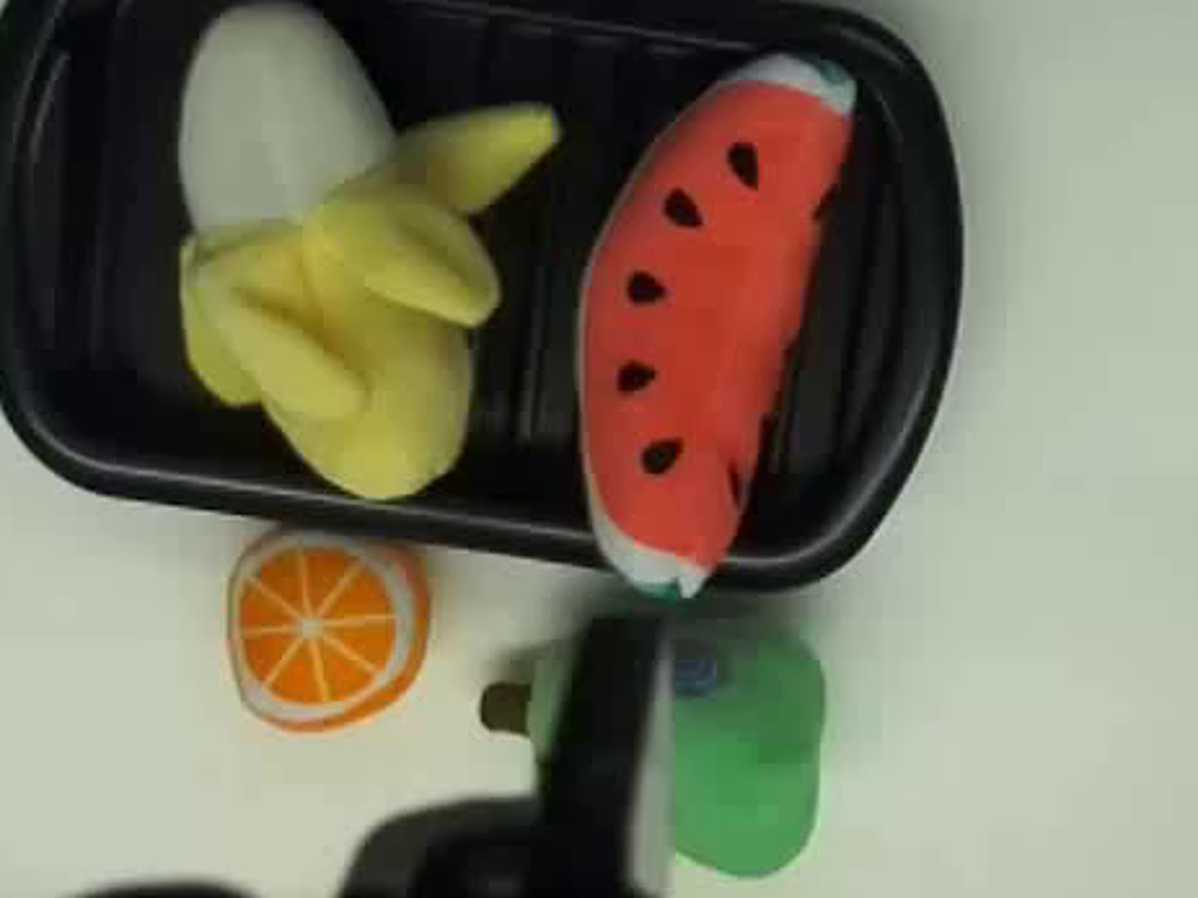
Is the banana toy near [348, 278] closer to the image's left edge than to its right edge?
Yes

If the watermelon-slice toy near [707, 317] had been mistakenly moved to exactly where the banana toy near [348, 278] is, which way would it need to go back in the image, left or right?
Right

